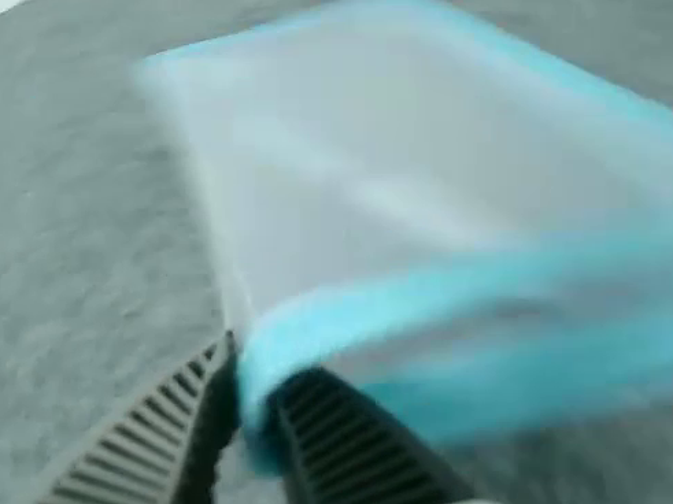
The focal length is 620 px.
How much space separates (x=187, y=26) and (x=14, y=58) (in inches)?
4.26

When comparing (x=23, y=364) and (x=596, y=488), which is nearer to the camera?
(x=596, y=488)

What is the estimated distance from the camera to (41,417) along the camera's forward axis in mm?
218

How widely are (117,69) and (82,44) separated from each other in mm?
38

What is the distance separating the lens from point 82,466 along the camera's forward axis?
89 millimetres

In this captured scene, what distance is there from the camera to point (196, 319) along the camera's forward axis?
228 mm

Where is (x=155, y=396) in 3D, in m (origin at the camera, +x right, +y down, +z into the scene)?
(-0.031, 0.025, 0.105)

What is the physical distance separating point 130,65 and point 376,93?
151 mm

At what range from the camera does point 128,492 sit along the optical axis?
8.4 centimetres

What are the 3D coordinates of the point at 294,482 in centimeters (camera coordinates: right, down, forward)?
(-0.6, 3.5, 9.4)

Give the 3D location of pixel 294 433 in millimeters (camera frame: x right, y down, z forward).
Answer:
(-7, 29, 100)

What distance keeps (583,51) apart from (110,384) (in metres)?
0.228

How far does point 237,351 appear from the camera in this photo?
0.401ft

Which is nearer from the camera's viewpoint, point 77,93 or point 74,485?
point 74,485

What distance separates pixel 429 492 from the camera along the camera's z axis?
8.4 centimetres

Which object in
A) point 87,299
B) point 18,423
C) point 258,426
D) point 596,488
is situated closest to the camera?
point 258,426

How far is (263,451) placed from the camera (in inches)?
4.53

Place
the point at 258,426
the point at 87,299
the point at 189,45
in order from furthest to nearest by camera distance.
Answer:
the point at 189,45
the point at 87,299
the point at 258,426

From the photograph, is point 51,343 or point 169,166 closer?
point 51,343

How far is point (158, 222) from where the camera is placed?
0.846 ft

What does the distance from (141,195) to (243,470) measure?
0.132 m

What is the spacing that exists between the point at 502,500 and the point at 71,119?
261 millimetres

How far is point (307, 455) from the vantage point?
94mm
